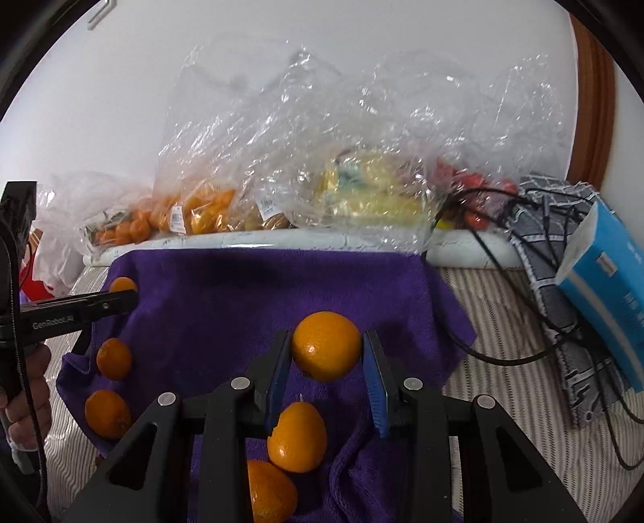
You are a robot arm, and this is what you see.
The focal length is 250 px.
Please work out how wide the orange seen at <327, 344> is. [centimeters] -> Roughly 3 cm.
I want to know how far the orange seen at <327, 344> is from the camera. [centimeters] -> Somewhere near 10 cm.
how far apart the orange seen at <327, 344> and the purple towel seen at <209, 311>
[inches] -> Somewhere around 6 in.
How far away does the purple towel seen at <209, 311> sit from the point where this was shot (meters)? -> It's about 0.20 m away.
